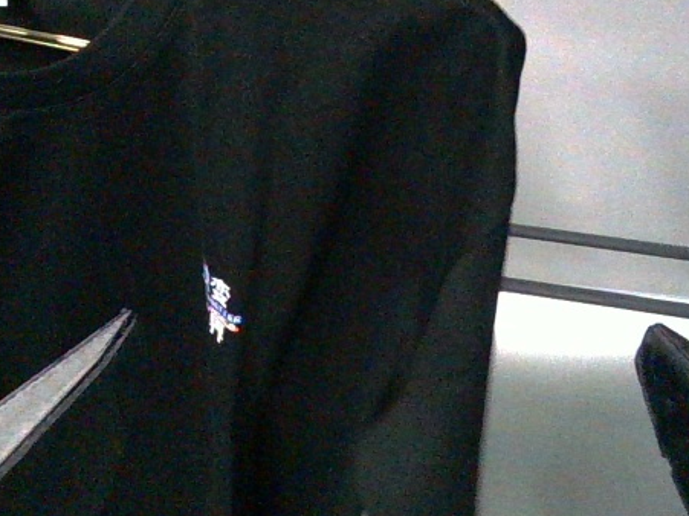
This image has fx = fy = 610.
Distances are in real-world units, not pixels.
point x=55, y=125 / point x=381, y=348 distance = 16.8 centimetres
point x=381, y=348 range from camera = 28.3 centimetres
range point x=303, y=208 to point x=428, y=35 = 8.6 centimetres
